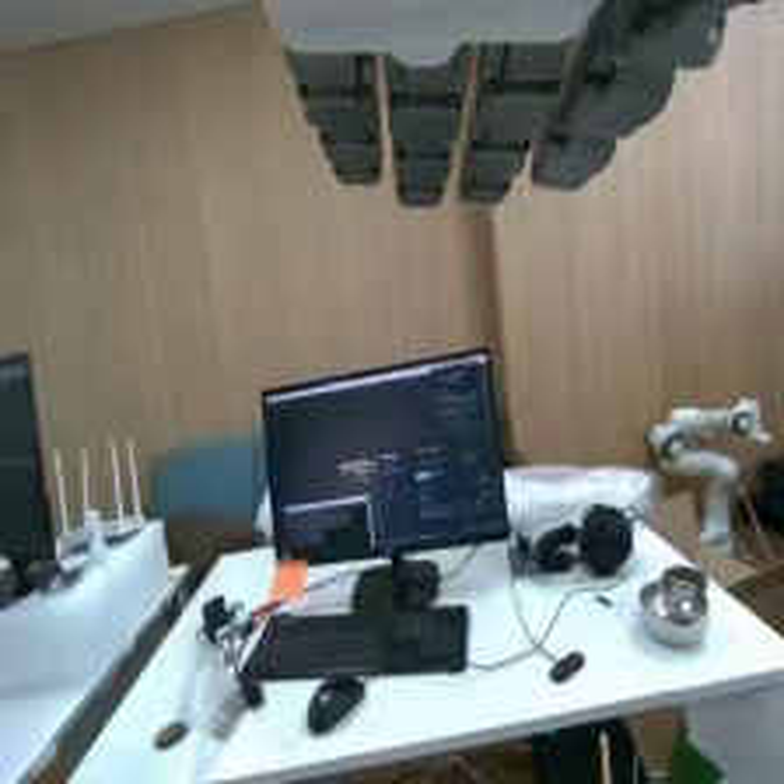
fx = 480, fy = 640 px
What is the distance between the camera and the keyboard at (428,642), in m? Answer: Close to 0.916 m.
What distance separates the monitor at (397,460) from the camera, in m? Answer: Estimated at 1.090 m.
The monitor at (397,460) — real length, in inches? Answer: About 20.9 in, I think.
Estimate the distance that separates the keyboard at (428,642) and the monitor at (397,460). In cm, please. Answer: That's roughly 30.6 cm.
